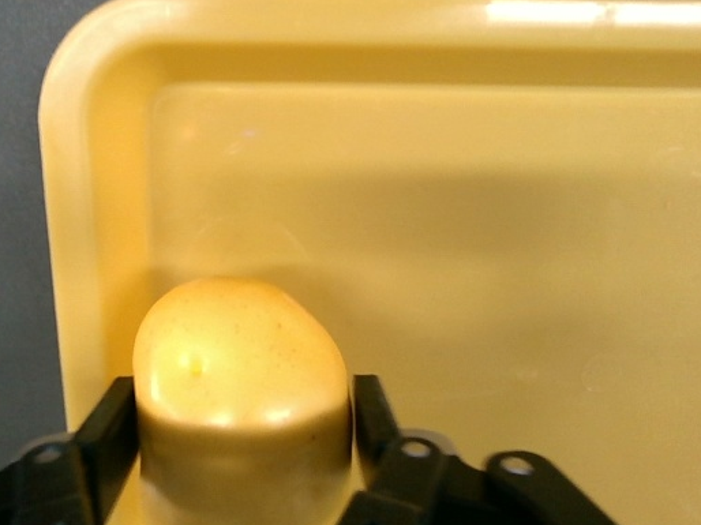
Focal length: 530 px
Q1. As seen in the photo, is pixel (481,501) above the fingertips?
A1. No.

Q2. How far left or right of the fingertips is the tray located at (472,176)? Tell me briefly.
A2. My estimate is 78 millimetres to the right.

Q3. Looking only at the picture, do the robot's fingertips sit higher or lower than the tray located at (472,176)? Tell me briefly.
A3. In the picture, the robot's fingertips appear lower than the tray located at (472,176).

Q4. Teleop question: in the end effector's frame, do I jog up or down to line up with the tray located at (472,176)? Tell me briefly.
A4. Shift up.

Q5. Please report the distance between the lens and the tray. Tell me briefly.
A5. About 188 millimetres.

